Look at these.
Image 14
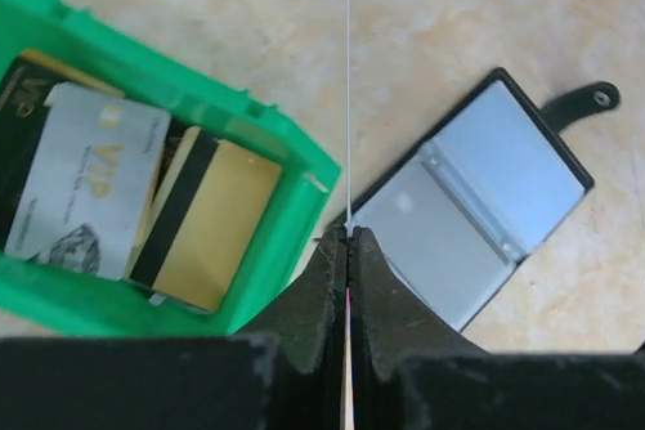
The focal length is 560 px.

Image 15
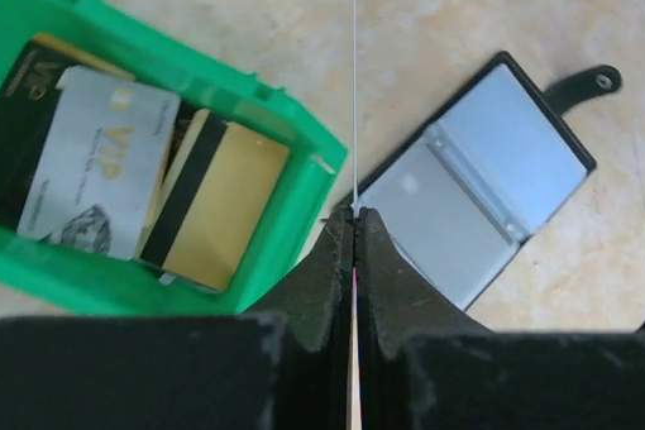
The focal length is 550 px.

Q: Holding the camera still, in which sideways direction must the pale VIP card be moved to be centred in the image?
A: right
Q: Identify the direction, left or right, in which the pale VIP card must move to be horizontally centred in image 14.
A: right
